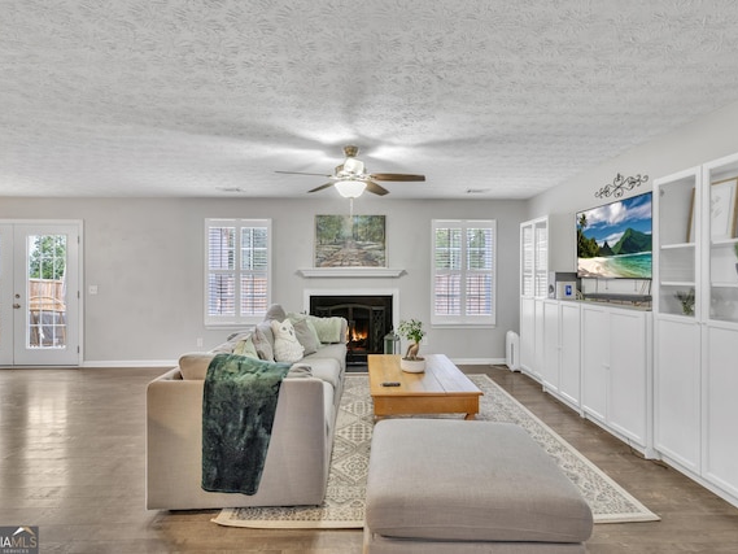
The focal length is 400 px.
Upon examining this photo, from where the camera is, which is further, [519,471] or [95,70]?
[95,70]

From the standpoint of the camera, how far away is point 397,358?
4.30 meters

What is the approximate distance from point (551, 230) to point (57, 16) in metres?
5.00

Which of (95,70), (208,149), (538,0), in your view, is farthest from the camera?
(208,149)

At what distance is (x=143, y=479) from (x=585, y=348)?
3.75 metres

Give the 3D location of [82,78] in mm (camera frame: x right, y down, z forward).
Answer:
(-1662, -1151, 2350)

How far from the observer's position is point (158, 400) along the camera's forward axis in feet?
7.58

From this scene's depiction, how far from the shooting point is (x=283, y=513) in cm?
230

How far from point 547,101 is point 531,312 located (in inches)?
122

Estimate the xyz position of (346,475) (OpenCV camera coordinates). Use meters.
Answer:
(-0.15, 1.33, 2.70)

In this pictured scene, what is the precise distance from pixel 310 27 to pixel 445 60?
2.40ft

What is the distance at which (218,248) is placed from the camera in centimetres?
598

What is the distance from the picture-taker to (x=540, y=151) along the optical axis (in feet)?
12.2

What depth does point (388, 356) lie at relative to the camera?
4409mm

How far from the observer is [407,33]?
1.90 m

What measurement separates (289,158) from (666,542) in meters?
3.88

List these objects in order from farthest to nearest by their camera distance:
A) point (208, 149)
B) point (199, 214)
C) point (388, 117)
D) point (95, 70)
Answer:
1. point (199, 214)
2. point (208, 149)
3. point (388, 117)
4. point (95, 70)

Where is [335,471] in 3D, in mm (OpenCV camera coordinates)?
(-229, 1322, 2745)

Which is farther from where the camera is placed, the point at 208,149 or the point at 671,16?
the point at 208,149

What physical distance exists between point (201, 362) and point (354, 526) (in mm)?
1254

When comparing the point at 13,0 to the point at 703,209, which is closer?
the point at 13,0

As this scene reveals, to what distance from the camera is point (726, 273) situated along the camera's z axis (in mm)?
2466

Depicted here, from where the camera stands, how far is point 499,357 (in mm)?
6092
